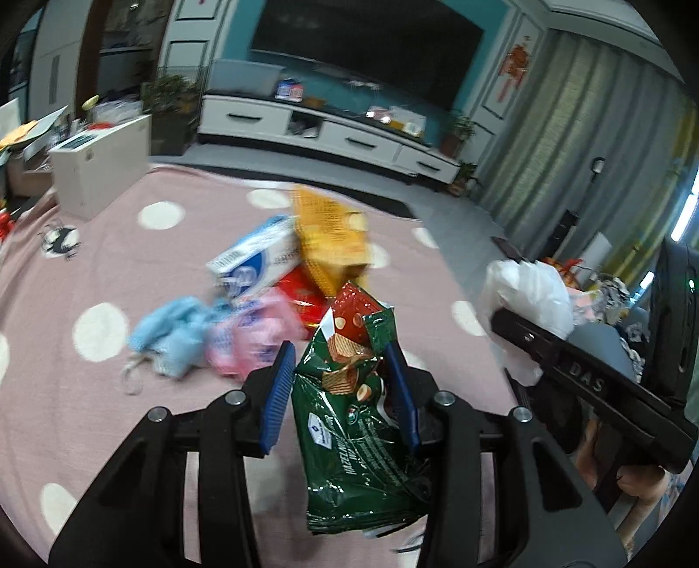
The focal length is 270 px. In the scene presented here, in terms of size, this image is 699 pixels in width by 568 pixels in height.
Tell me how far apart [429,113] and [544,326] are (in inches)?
93.36

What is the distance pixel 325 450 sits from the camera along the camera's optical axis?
0.086 meters

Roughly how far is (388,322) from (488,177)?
2915 millimetres

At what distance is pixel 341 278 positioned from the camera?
271mm

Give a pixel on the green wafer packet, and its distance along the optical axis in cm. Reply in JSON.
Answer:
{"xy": [354, 415], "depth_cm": 9.8}

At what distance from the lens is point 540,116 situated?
5.392 feet

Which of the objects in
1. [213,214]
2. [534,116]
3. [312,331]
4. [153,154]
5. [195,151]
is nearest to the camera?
[312,331]

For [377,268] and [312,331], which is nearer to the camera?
[312,331]

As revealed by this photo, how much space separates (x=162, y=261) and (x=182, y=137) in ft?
4.945

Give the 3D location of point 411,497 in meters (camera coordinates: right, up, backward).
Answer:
(0.025, -0.076, -0.069)

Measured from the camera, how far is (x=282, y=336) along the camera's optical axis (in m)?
0.204

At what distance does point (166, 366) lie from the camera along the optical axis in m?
0.168

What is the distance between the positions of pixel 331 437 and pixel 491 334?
5.21 inches

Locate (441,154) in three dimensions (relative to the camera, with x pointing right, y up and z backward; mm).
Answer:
(882, 1096, -2032)

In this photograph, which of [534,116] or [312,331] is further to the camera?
[534,116]

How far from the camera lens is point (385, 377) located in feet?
0.347

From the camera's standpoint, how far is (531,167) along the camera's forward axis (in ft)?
6.163

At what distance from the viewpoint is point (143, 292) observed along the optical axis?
0.765 feet
